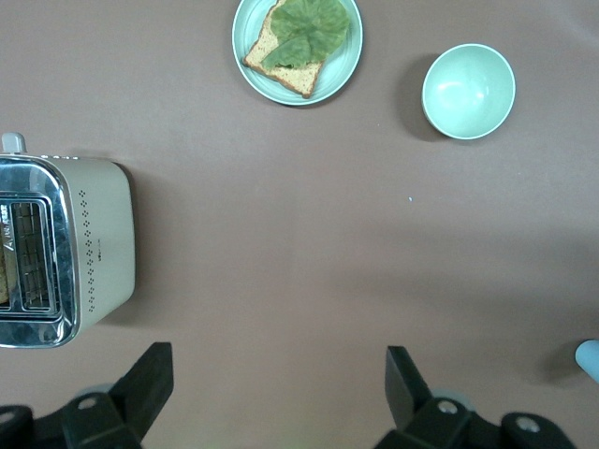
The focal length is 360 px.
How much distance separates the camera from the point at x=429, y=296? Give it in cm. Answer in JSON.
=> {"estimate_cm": 63.0}
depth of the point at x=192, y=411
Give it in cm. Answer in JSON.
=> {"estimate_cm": 67.5}
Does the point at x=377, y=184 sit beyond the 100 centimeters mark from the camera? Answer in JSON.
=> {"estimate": false}
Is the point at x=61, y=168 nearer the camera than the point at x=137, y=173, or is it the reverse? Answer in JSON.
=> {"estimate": "point at x=61, y=168"}
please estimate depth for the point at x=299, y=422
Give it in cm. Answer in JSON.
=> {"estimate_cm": 67.3}
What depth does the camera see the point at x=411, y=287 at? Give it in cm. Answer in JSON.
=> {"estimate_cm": 62.9}
